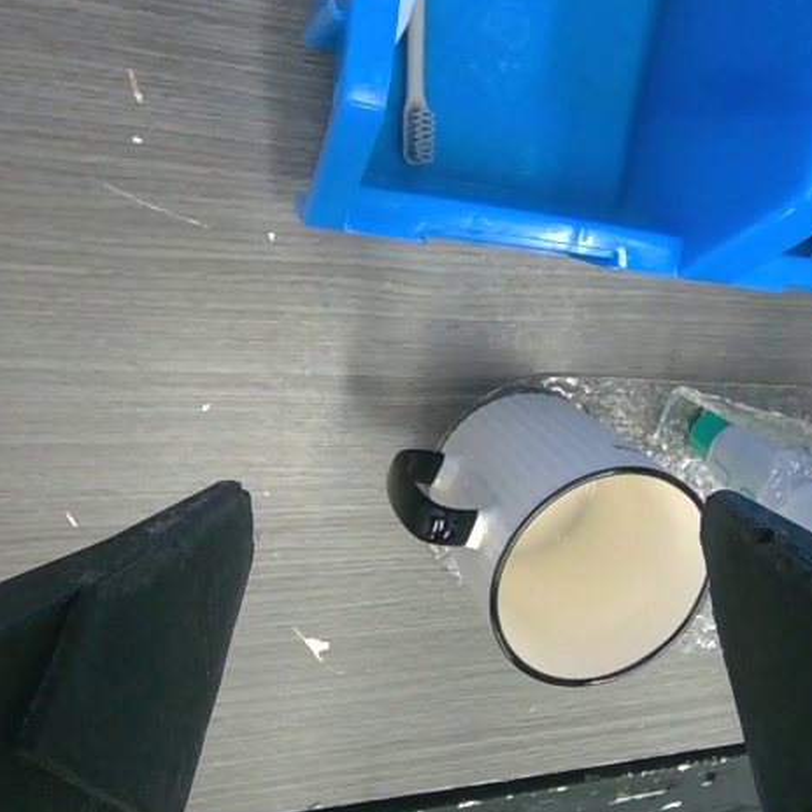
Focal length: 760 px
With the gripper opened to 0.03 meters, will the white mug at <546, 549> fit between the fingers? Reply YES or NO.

NO.

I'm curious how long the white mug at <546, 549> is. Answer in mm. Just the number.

121

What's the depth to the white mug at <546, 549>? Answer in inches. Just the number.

14

